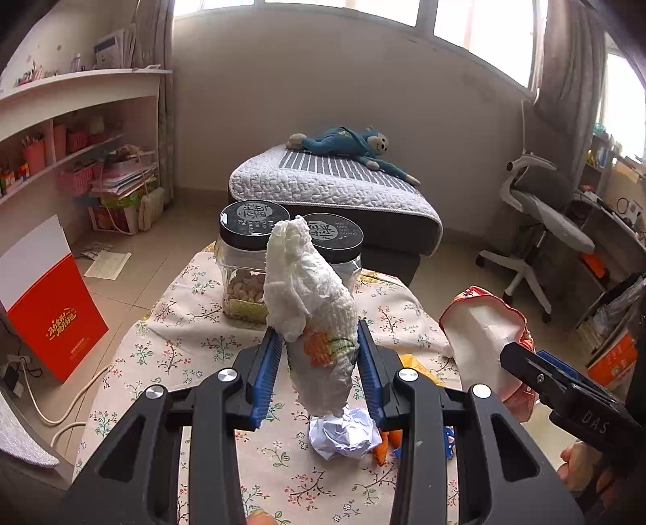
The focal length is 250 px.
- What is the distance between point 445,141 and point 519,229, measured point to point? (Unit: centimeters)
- Around 58.2 centimeters.
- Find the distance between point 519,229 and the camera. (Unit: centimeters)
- Around 94.6 centimeters.
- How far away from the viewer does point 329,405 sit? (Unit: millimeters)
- Around 107 millimeters.
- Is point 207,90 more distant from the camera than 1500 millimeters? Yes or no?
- No.
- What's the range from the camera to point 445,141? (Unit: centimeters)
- Around 100.8 centimeters.
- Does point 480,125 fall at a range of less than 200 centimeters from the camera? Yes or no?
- Yes.
